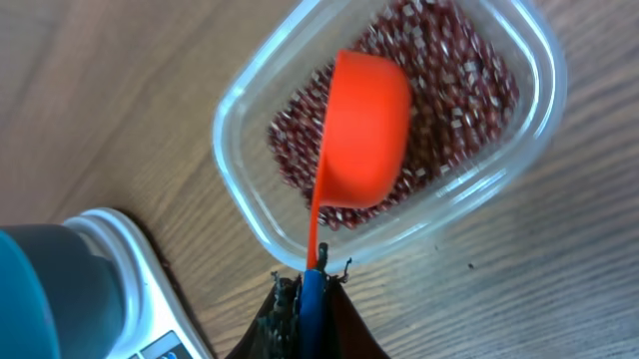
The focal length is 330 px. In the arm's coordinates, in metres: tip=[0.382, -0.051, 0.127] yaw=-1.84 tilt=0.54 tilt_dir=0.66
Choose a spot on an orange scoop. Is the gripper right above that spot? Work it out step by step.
Orange scoop: at (364, 130)
Going straight down, the gripper lands at: (377, 237)
Gap right in the image ≈ -0.001 m
Gap up in the image ≈ 0.050 m
Image right, in the arm's axes = (cos(yaw), sin(yaw)) = (cos(-1.84), sin(-1.84)) = (-0.266, -0.964)
Image up, in the arm's axes = (-sin(yaw), cos(yaw)) = (0.964, -0.266)
Move = gap right * image right + gap up * image up = -0.001 * (-0.266, -0.964) + 0.050 * (0.964, -0.266) = (0.048, -0.012) m
New position = tip + move = (0.382, -0.051) + (0.048, -0.012) = (0.430, -0.063) m
Length of the move = sqrt(0.048^2 + (-0.012)^2) = 0.049 m
Lined up (within 0.02 m)? 0.049 >= 0.02, so no
